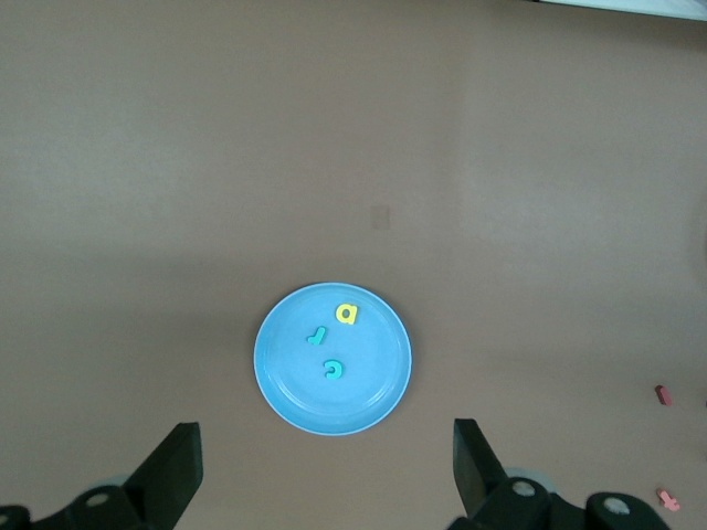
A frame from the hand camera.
How far past the fingertips, in the pointing direction, is the blue plate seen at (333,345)? I need it in cm. Answer in JSON.
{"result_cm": 38.6}

